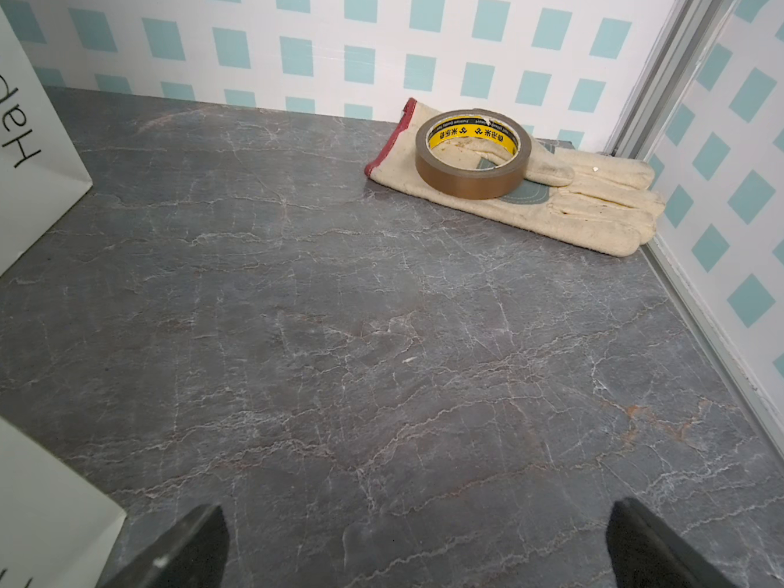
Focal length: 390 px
(1) From the tips of the fingers, how far forward along the approach axis is the glove at (601, 203)?
Solution: About 284 mm, forward only.
(2) how much do we shift the wrist sideways to center the fingers on the glove at (601, 203)
Solution: 160 mm to the right, more or less.
(3) What's the vertical misalignment between the gripper heading and the glove at (601, 203), seen in the wrist cam?
Solution: Nudge it 16 mm up.
